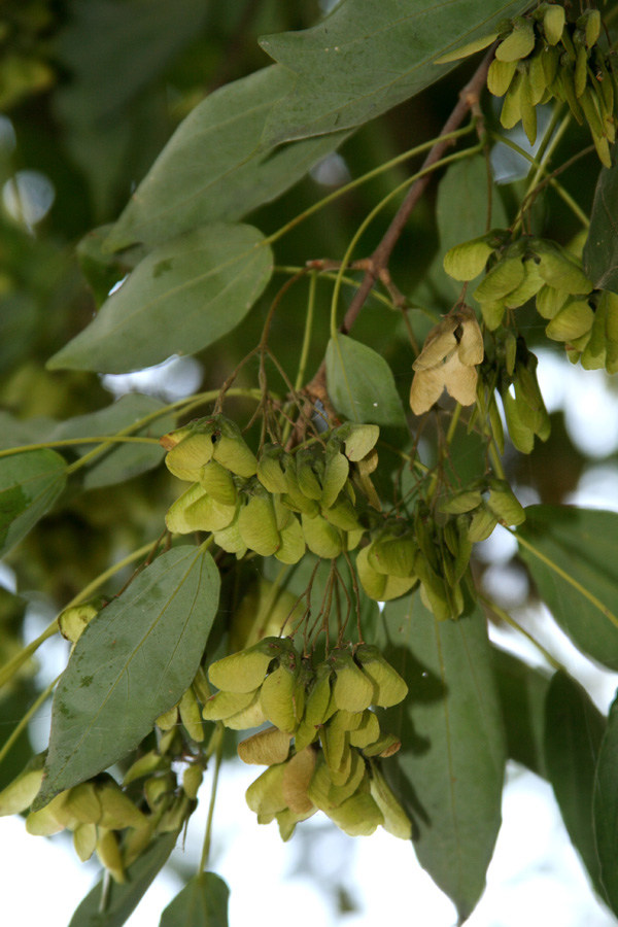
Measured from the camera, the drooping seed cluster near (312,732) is twenty-eight centimetres away.
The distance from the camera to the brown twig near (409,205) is thirty-six centimetres.
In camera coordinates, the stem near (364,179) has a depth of thirty-five centimetres.
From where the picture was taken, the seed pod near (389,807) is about thirty-one centimetres away.
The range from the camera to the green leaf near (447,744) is thirty-five centimetres.
